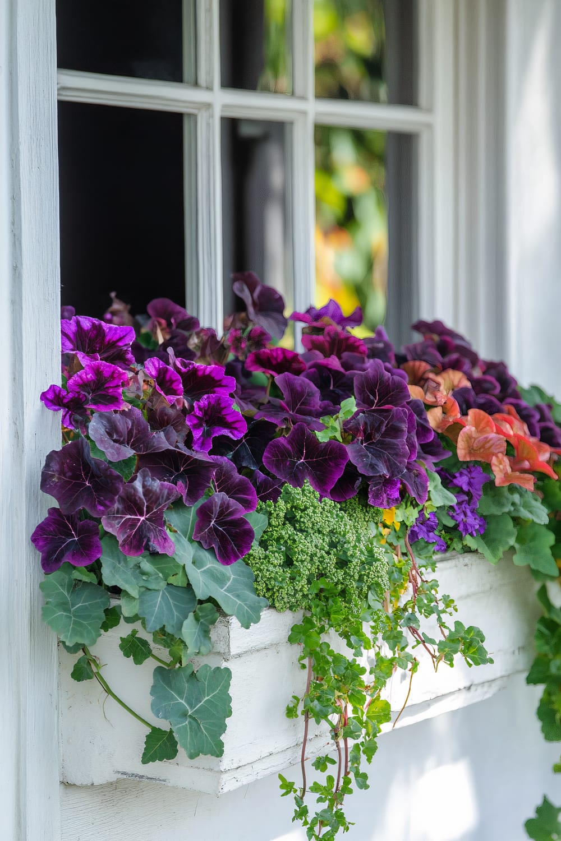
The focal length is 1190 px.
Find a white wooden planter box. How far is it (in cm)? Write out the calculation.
Pixel: (277, 682)
Edges: (62, 749), (533, 622)
Span in pixels = √((533 − 62)² + (749 − 622)²) = 488 px
Physical span ≈ 59.6 cm
Distance = focal length × physical span / span in pixels = 1190 × 59.6 / 488 = 145.3 cm
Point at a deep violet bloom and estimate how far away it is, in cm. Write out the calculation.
Pixel: (141, 516)
Edges: (134, 556), (148, 471)
Span in pixels = √((148 − 134)² + (556 − 471)²) = 86 px
Physical span ≈ 9.7 cm
Distance = focal length × physical span / span in pixels = 1190 × 9.7 / 86 = 134.2 cm
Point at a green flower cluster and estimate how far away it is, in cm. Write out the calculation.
Pixel: (316, 551)
Edges: (252, 549), (384, 558)
Span in pixels = √((384 − 252)² + (558 − 549)²) = 132 px
Physical span ≈ 16.2 cm
Distance = focal length × physical span / span in pixels = 1190 × 16.2 / 132 = 146.0 cm
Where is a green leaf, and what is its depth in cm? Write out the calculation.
Pixel: (220, 581)
Edges: (171, 536), (260, 615)
Span in pixels = √((260 − 171)² + (615 − 536)²) = 119 px
Physical span ≈ 13.9 cm
Distance = focal length × physical span / span in pixels = 1190 × 13.9 / 119 = 139.0 cm
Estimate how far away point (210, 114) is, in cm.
190.7
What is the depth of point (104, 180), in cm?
217.5
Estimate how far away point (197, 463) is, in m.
1.42
